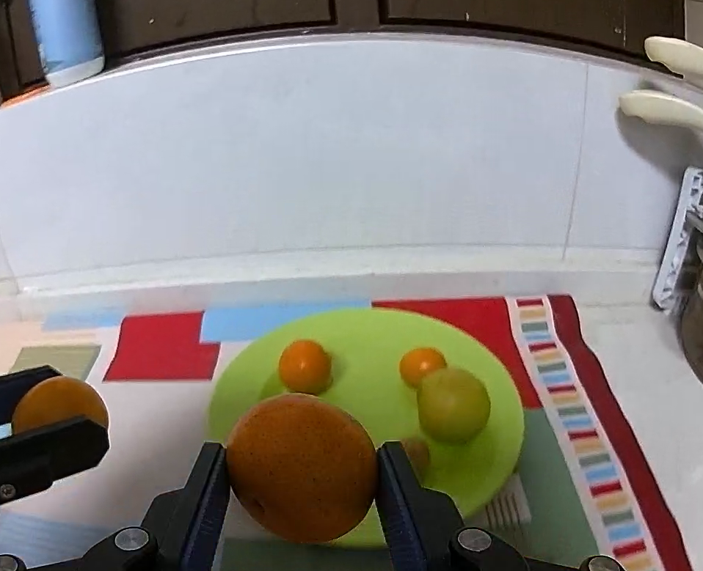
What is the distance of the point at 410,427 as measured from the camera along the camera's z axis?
303 mm

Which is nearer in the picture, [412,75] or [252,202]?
[412,75]

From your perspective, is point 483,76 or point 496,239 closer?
point 483,76

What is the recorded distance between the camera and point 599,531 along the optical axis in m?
0.223

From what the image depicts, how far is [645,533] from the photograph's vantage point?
21.5 centimetres

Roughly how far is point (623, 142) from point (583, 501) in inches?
12.65

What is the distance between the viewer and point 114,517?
23.4 cm

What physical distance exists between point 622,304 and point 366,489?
1.478 feet

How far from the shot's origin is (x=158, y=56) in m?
0.358

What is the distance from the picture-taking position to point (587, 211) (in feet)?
1.323

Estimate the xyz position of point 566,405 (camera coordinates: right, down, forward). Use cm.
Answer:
(17.1, 8.9, 31.9)

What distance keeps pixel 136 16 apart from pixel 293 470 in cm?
43.7

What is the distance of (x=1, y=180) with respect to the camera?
34.7cm

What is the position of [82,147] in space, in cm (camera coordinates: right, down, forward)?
(-23.7, -13.2, 34.3)

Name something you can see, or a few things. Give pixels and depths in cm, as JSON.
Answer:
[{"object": "plate", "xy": [501, 415], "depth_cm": 29.1}]

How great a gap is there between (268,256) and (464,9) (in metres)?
0.304

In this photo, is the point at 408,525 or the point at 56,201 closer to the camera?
the point at 408,525

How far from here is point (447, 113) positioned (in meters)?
0.355
